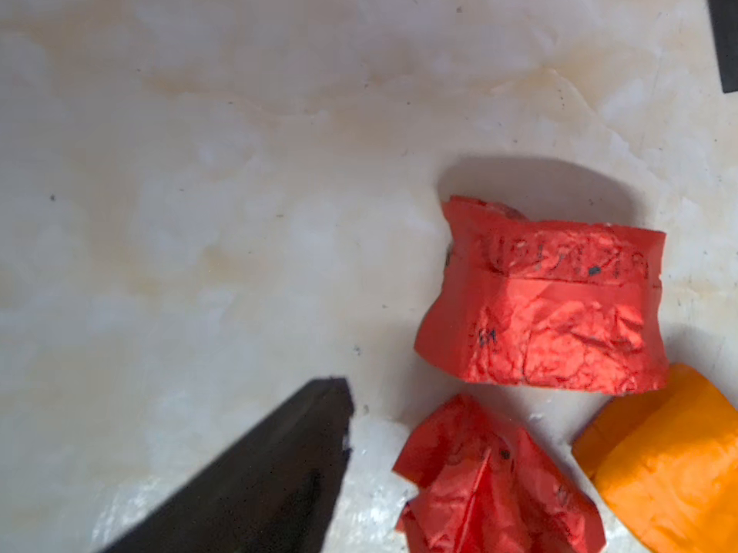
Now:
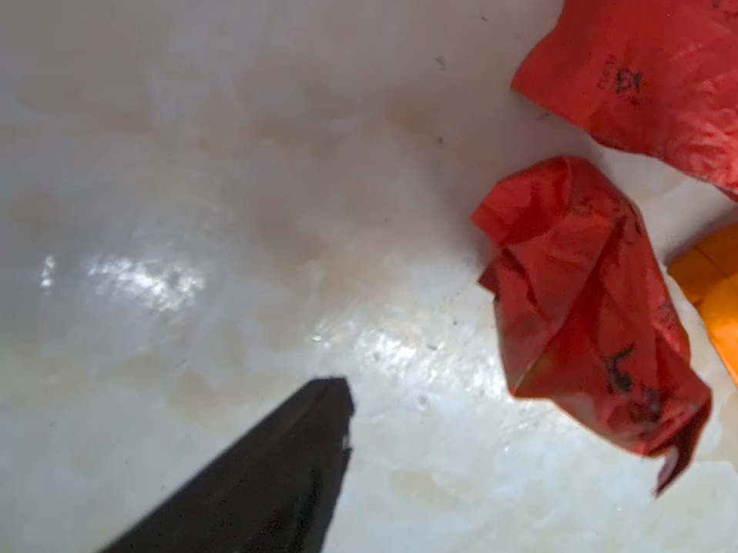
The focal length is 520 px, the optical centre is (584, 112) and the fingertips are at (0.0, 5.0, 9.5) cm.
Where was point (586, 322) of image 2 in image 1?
[476, 539]
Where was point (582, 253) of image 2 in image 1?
[463, 489]
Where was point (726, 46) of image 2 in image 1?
[552, 292]
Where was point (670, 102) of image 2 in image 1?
[520, 343]
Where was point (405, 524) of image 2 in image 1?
out of view
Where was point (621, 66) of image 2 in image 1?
[480, 328]
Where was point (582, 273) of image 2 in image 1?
[463, 506]
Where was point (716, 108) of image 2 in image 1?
[556, 337]
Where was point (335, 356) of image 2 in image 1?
out of view
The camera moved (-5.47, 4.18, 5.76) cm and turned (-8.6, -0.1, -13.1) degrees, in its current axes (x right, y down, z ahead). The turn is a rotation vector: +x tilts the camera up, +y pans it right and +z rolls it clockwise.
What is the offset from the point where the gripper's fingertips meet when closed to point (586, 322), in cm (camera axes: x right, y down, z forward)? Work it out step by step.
In image 1: (476, 539)
Lens distortion: small
Without the rotation = (476, 539) rotated by (8.6, 0.1, 13.1) degrees = (411, 392)
Disparity in x = 411 - 586 = -175 px
Pixels from centre = 411 - 584 = -173 px
Depth = (focal length * move right - pixels from centre * move ahead) / disparity = (520 * (-5.47) - (-173) * 5.76) / (-175) = (-2844.4 - (-996.48)) / (-175) = -1847.92 / (-175) = 10.6 cm
Right of the camera ≈ 0.0 cm
Down from the camera ≈ 4.0 cm
Offset = (right, down, depth) - fingertips = (0.0, 4.0, 10.6) - (0.0, 5.0, 9.5) = (0.0, -1.0, 1.1) cm
Would the fingertips close on that exact spot? maybe
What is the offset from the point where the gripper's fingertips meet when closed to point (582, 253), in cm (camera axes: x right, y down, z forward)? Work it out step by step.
In image 1: (463, 489)
Lens distortion: small
Without the rotation = (463, 489) rotated by (8.6, 0.1, 13.1) degrees = (407, 349)
Disparity in x = 407 - 582 = -175 px
Pixels from centre = 407 - 584 = -177 px
Depth = (focal length * move right - pixels from centre * move ahead) / disparity = (520 * (-5.47) - (-177) * 5.76) / (-175) = (-2844.4 - (-1019.52)) / (-175) = -1824.88 / (-175) = 10.4 cm
Right of the camera ≈ 0.0 cm
Down from the camera ≈ 2.6 cm
Offset = (right, down, depth) - fingertips = (0.0, 2.6, 10.4) - (0.0, 5.0, 9.5) = (0.0, -2.4, 0.9) cm
Would the fingertips close on that exact spot? no
